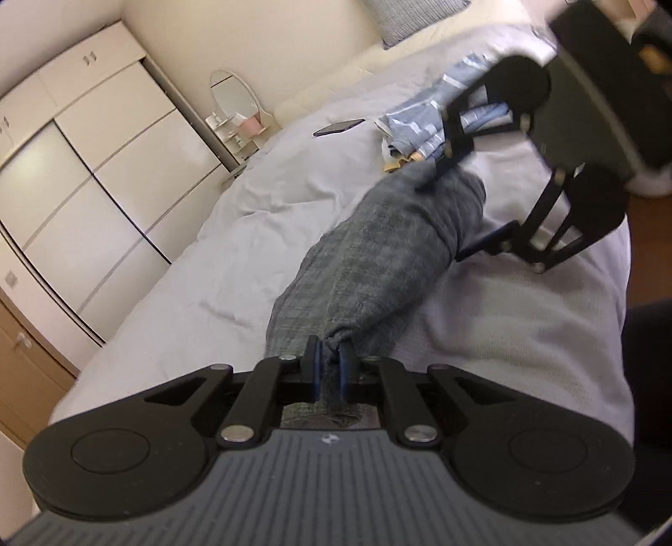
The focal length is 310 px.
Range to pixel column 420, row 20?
903 millimeters

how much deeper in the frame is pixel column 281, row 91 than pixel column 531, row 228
1553 millimeters

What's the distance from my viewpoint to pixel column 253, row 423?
67 millimeters

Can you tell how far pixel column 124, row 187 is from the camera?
1886 millimeters

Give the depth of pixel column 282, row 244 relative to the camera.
611 millimeters

